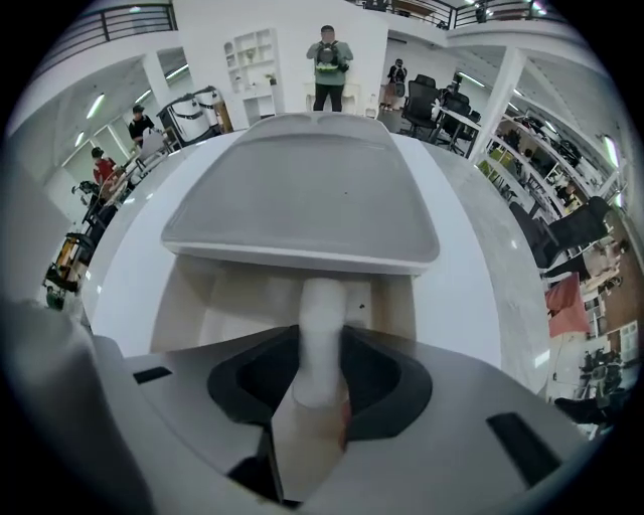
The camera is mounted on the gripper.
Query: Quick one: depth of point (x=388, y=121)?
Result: ~272.9cm
